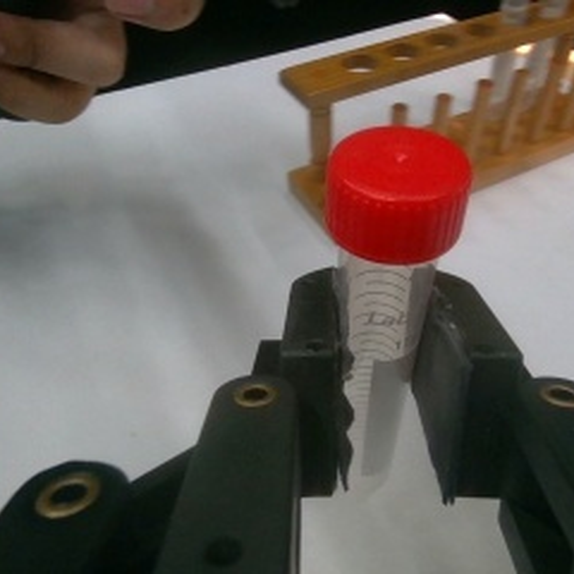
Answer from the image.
**Check which of the wooden tube rack and the red cap is farther from the camera.**
the wooden tube rack

**Before the grasp: does the red cap fit within a 4 centimetres grip aperture? True or false?**
true

